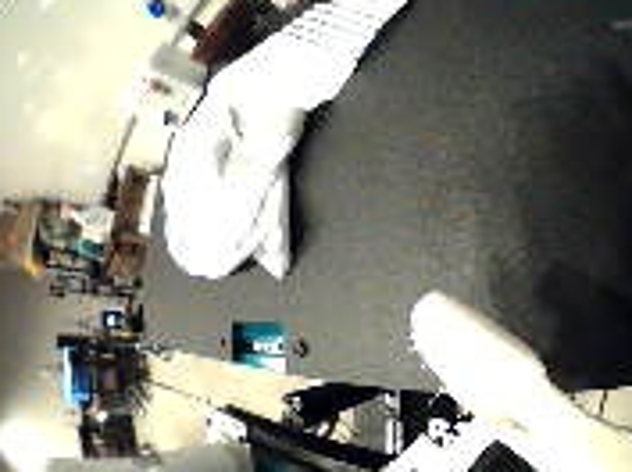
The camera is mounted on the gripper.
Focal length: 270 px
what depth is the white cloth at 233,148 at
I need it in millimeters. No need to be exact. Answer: 278 mm.
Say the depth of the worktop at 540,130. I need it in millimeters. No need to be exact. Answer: 117 mm.
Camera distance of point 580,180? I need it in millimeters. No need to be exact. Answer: 97 mm.
